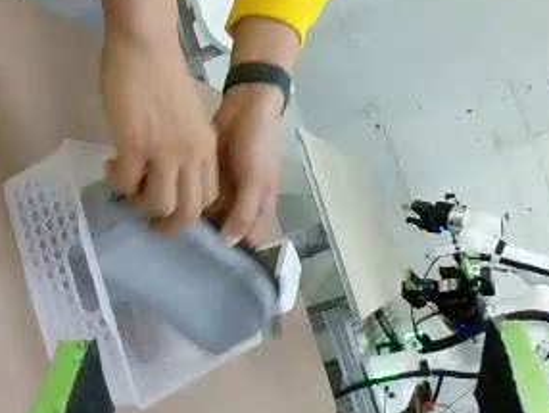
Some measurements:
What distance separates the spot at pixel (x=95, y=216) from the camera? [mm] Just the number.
510
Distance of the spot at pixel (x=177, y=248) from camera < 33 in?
Yep
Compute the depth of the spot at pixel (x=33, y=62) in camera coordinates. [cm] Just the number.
64.3
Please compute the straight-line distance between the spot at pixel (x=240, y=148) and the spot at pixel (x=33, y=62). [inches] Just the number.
9.1
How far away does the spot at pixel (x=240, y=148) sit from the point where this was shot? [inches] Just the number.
23.3
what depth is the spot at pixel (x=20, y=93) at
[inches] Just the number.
23.8
